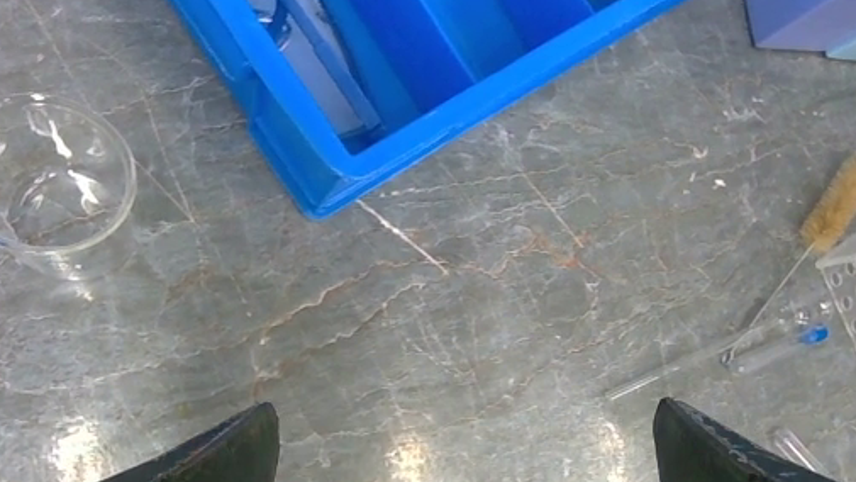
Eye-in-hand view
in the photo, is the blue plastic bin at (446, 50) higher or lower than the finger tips The blue plastic bin at (446, 50) is higher in the photo.
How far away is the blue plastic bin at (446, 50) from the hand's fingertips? About 8.5 in from the blue plastic bin at (446, 50).
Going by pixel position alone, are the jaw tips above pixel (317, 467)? Yes.
